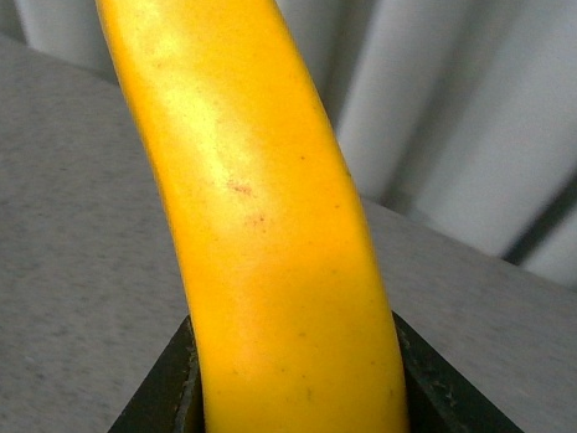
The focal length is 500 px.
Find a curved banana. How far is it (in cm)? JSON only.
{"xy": [302, 369], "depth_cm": 7.0}
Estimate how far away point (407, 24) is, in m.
0.304
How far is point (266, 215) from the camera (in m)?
0.074
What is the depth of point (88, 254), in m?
0.354
